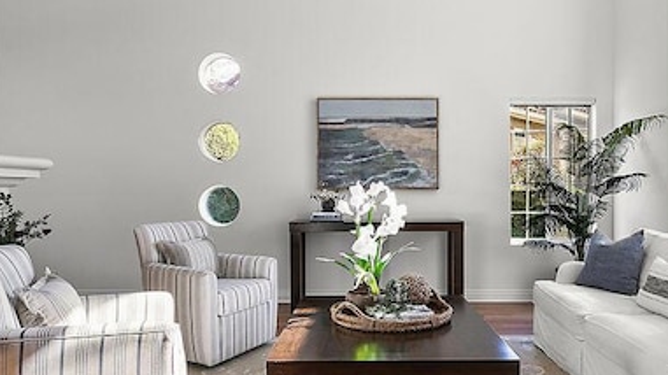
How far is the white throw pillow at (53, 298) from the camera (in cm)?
257.3
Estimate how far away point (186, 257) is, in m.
4.332
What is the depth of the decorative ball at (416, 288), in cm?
352.1
